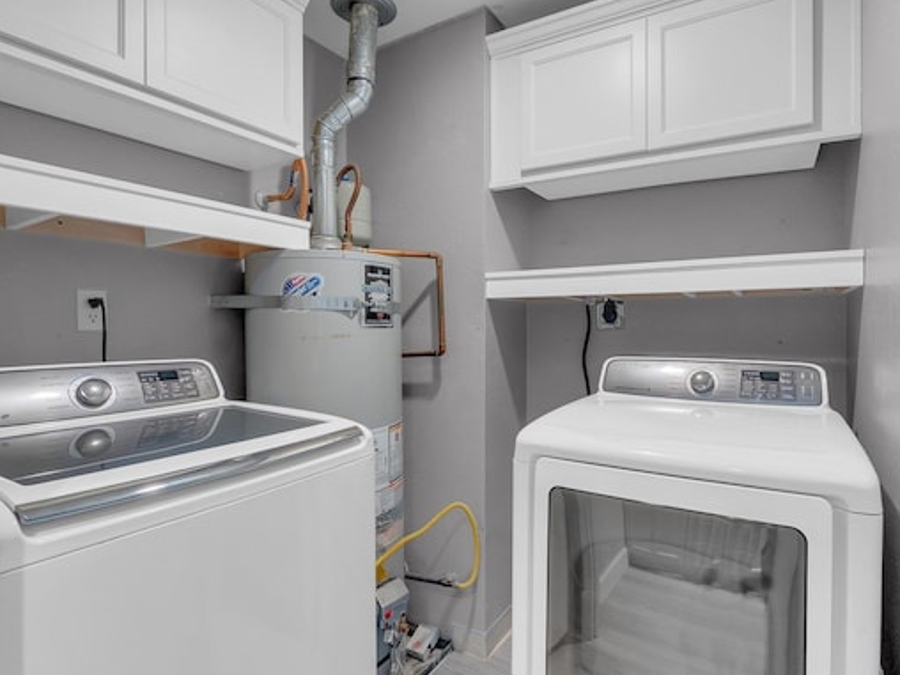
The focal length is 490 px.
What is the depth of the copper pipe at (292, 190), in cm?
188.2
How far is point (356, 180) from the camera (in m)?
2.082
